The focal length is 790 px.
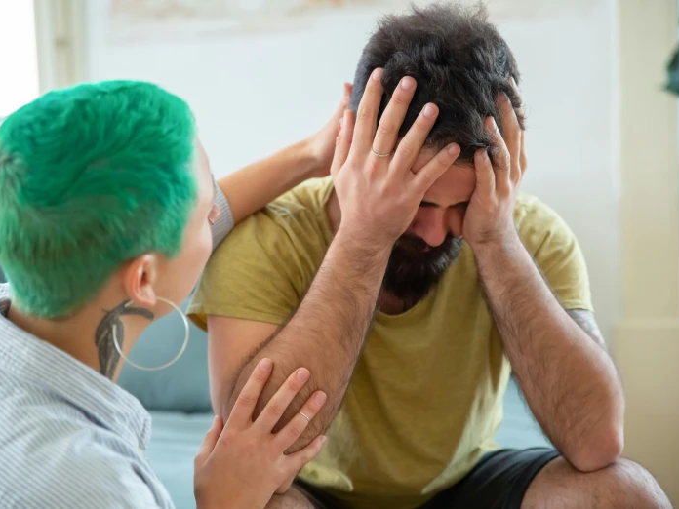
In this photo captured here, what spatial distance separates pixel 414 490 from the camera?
1.41 m

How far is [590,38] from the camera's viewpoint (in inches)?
89.2

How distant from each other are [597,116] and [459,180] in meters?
1.20

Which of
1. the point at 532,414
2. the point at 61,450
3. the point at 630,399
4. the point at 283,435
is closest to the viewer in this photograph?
the point at 61,450

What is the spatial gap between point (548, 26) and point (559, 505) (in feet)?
4.92

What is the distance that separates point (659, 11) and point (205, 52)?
135 centimetres

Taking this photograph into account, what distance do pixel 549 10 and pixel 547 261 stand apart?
3.60ft

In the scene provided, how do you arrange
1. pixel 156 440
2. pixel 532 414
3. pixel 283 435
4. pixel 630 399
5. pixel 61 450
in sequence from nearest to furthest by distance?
pixel 61 450
pixel 283 435
pixel 532 414
pixel 156 440
pixel 630 399

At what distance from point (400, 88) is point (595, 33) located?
1300 mm

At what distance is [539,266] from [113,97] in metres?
0.89

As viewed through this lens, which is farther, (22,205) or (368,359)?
(368,359)

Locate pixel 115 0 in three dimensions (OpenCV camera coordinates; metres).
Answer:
(-0.73, -0.82, 2.57)

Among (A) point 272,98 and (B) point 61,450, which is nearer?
(B) point 61,450

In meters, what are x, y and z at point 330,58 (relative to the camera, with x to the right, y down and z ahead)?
(-0.03, -0.60, 2.44)

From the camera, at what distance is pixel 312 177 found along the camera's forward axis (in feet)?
4.80

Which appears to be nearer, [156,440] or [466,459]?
[466,459]

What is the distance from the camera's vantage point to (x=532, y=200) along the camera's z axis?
1.58 metres

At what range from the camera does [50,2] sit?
264cm

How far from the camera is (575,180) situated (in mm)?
2321

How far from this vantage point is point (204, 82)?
2.54m

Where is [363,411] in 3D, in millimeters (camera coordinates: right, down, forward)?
(43, 282, 1420)

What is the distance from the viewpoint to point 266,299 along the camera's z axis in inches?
51.9

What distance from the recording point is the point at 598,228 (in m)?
2.32
